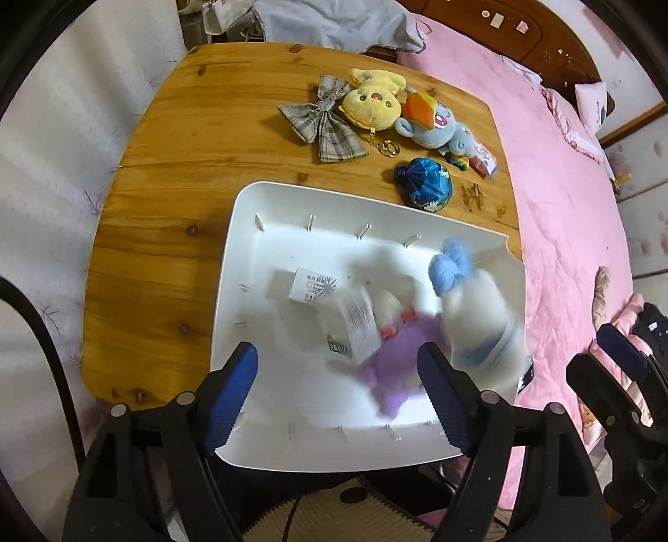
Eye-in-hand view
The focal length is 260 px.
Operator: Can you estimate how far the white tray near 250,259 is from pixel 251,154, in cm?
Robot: About 13.0 cm, straight-line.
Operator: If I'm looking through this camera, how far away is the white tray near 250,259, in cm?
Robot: Close to 24.4 cm.
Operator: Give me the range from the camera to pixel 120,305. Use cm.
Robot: That's 21.1 cm.
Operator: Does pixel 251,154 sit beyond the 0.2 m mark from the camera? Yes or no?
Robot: yes
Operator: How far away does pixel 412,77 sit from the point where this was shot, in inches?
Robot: Maybe 14.5 in.
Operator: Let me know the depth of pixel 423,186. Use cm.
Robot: Roughly 28.0 cm.
